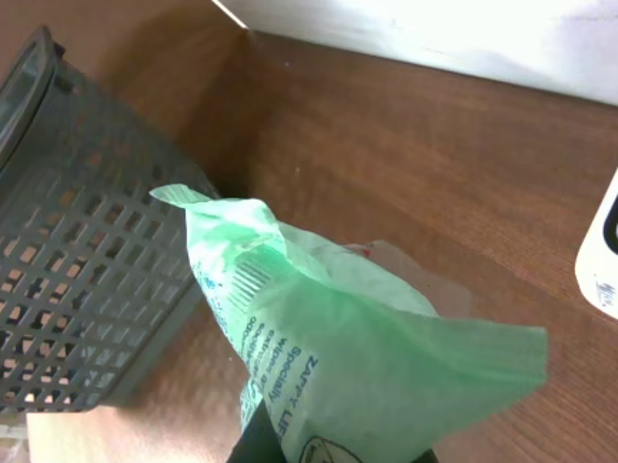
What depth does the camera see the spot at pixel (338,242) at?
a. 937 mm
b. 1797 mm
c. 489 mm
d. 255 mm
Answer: c. 489 mm
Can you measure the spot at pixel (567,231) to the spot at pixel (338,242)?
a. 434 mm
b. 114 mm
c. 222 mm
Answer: c. 222 mm
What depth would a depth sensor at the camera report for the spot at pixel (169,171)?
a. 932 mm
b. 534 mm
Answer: b. 534 mm
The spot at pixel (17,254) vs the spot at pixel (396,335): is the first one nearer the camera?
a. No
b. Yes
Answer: a. No
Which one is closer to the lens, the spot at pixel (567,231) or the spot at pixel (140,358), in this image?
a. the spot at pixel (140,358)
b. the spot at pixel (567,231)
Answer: b. the spot at pixel (567,231)
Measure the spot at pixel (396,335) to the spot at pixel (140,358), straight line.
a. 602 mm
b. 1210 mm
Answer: a. 602 mm
